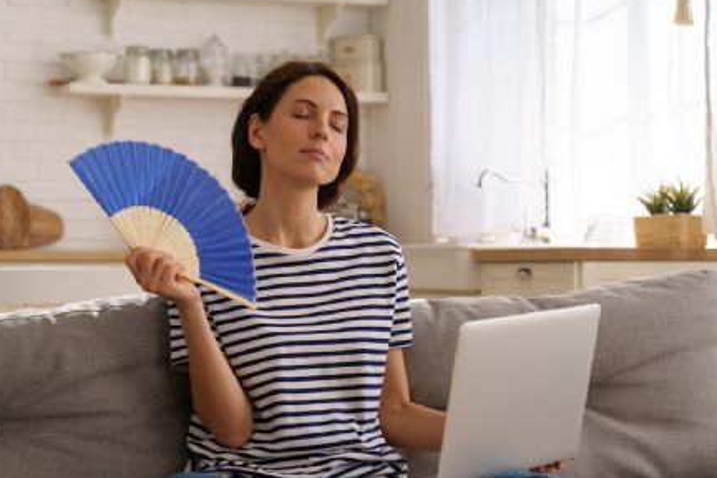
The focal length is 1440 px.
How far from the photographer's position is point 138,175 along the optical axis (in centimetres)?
213

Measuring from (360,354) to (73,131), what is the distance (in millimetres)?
4102

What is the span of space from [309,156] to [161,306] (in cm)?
36

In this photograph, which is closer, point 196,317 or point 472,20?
point 196,317

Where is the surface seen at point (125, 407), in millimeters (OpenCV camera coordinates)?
(-389, 281, 2400)

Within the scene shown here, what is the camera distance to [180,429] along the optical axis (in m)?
2.43

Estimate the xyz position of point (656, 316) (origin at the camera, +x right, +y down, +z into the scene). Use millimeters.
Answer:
(558, 145, 2695)

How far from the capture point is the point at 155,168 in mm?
2141

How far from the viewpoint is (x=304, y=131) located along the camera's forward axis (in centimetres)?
244

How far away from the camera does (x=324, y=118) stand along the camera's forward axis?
244 centimetres

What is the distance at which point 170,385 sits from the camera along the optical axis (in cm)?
242

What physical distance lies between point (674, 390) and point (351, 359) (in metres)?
0.68

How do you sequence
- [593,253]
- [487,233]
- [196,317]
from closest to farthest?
[196,317] < [593,253] < [487,233]

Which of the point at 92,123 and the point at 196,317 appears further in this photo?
the point at 92,123

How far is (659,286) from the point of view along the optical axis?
9.01ft

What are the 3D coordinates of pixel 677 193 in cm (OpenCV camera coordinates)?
(95, -14, 429)

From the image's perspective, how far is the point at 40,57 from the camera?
20.3 ft

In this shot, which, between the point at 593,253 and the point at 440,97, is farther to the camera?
the point at 440,97

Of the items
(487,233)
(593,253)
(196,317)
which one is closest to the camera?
(196,317)

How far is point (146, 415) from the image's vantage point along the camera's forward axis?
7.91 feet

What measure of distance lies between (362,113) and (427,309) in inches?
164

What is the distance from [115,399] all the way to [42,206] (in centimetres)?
390

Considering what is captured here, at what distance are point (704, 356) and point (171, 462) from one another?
1022mm
